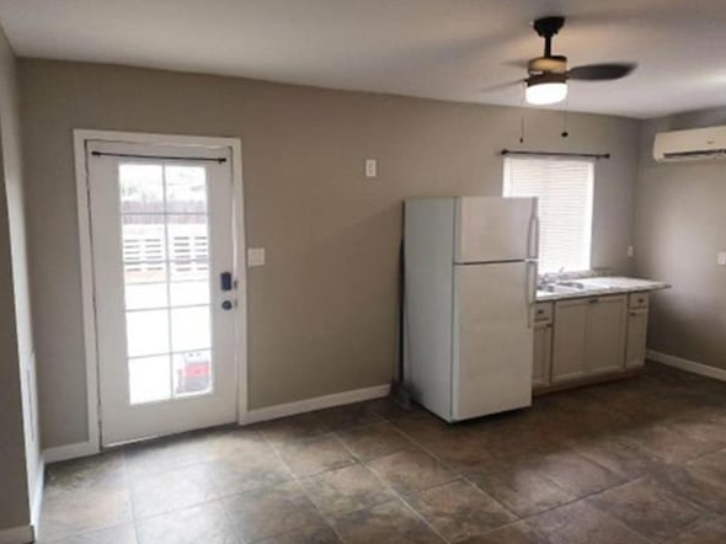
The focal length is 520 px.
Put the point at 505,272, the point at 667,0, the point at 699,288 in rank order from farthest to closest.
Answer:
the point at 699,288 > the point at 505,272 > the point at 667,0

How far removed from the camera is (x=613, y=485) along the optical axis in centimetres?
295

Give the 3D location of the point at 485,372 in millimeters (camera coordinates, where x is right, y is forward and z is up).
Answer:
(875, 3723, -717)

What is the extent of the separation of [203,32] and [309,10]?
0.63 meters

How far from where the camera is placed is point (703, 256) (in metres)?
4.85

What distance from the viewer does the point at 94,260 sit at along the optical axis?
325 cm

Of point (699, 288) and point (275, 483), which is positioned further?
point (699, 288)

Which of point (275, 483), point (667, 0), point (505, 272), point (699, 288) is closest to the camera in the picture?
point (667, 0)

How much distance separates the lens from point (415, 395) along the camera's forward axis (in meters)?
4.14

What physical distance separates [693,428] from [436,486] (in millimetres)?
2085

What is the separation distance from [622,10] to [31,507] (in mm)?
3586

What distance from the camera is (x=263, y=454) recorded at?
3.33m

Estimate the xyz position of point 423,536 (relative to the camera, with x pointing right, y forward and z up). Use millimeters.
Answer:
(292, 2491, -1264)

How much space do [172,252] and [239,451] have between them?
4.51 feet

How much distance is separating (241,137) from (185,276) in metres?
1.02

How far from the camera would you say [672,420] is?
3.86 meters

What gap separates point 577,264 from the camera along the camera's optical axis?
5.21m

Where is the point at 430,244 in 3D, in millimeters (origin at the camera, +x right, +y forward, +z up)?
(493, 3836, 204)

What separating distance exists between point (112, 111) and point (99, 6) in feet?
3.46

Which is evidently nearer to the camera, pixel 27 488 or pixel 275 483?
pixel 27 488

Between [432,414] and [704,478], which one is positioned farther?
[432,414]

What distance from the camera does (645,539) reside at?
2460 millimetres

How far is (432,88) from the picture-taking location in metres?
3.83
